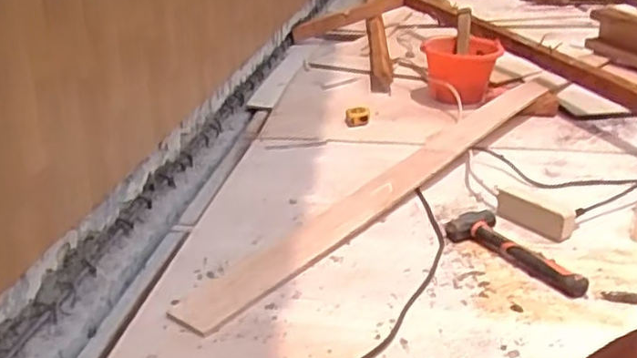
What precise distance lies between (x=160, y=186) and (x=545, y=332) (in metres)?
0.807

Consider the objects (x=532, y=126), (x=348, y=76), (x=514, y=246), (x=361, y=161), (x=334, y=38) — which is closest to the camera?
(x=514, y=246)

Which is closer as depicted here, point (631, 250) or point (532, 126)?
point (631, 250)

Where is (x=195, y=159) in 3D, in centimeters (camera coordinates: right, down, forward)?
(-29.4, -4.6, 163.2)

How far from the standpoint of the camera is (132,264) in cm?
119.6

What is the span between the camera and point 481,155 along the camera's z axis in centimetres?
158.7

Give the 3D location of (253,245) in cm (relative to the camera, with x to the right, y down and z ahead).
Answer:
(-11.8, 12.1, 123.9)

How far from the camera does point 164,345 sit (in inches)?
38.51

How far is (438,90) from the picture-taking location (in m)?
1.998

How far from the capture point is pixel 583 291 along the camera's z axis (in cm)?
109.6

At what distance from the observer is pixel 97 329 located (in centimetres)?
106.2

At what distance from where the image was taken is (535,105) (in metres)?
1.811

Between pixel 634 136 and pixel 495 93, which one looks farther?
pixel 495 93

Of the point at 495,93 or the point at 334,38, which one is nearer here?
the point at 495,93

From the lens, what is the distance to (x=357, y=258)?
1212mm

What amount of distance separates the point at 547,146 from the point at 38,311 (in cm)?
120.4

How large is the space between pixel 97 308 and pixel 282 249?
32.6 centimetres

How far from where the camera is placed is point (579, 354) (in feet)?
3.187

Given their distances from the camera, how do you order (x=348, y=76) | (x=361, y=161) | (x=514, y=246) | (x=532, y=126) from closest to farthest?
1. (x=514, y=246)
2. (x=361, y=161)
3. (x=532, y=126)
4. (x=348, y=76)

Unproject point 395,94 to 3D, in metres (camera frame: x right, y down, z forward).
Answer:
(0.227, -0.251, 2.009)

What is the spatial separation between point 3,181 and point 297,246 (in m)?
0.551

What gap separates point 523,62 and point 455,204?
89.3 centimetres

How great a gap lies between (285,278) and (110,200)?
0.312 meters
